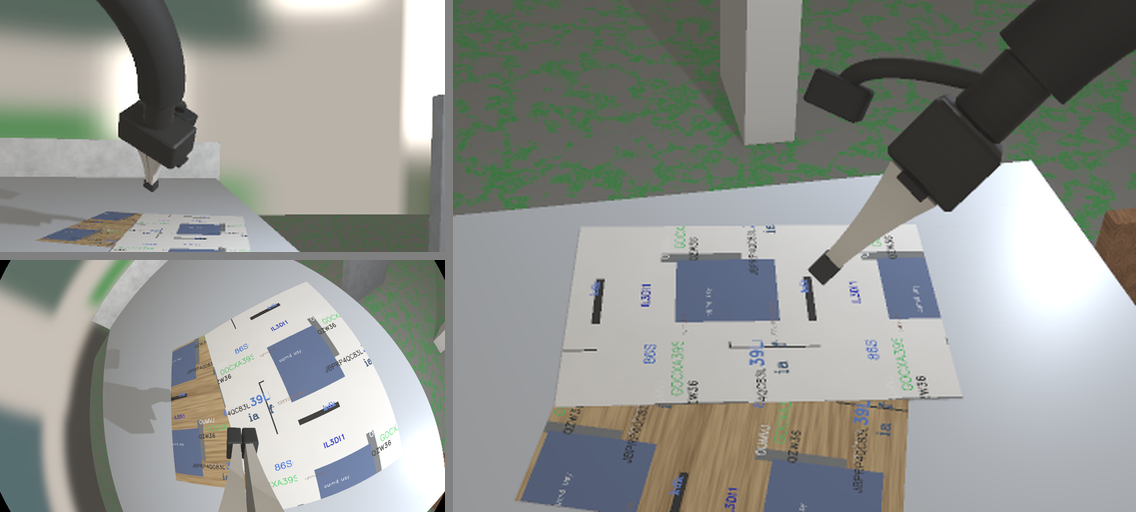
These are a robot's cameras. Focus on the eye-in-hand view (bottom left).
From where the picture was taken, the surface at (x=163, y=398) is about twenty-eight centimetres away.
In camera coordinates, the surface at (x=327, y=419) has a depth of fourteen centimetres.
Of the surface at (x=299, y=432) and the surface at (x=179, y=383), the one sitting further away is the surface at (x=179, y=383).
